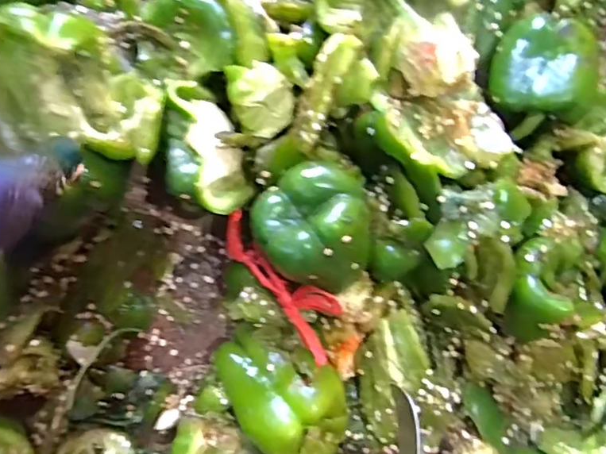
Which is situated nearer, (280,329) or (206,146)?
(206,146)

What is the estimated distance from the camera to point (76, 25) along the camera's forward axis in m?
0.303

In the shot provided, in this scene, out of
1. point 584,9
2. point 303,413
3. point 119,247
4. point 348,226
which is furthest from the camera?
point 584,9

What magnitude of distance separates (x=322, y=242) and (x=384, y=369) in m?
0.122

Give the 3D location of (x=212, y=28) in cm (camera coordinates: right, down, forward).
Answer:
(-5.3, -11.6, 32.3)

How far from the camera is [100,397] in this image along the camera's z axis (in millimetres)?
364

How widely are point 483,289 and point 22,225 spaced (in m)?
0.285

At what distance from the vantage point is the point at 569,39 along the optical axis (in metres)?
0.371

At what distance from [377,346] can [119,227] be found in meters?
0.191

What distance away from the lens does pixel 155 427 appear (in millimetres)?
374

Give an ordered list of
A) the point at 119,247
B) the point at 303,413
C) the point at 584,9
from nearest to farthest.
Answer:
the point at 303,413, the point at 119,247, the point at 584,9

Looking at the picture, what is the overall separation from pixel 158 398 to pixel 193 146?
0.176m

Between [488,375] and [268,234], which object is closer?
[268,234]

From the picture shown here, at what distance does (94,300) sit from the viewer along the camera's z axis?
1.208 ft

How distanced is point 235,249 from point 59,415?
0.155m

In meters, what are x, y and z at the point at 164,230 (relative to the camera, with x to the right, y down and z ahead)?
(-0.096, 0.002, 0.382)

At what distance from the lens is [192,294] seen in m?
0.389

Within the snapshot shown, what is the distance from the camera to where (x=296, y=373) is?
34.2 centimetres

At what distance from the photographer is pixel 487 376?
1.320 ft

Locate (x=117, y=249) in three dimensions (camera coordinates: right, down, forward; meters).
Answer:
(-0.124, 0.015, 0.372)

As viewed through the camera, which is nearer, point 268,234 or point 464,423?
point 268,234

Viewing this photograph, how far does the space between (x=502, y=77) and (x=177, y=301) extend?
0.901 feet

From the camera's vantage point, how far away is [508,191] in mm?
340
